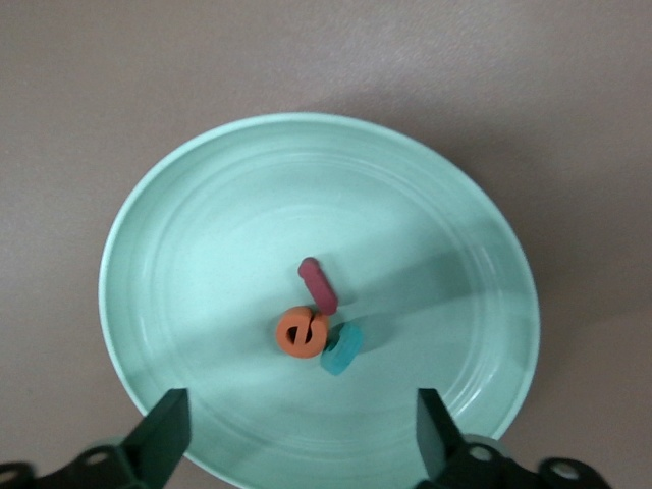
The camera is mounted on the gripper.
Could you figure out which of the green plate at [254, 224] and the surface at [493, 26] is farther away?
That's the green plate at [254, 224].
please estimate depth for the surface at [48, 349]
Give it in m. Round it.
Its depth is about 0.23m.
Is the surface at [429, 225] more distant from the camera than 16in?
no
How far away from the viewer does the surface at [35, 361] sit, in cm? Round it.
23cm.
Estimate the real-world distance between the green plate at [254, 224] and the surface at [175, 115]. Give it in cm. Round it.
Somewhere around 6cm.
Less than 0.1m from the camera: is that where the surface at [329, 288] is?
no
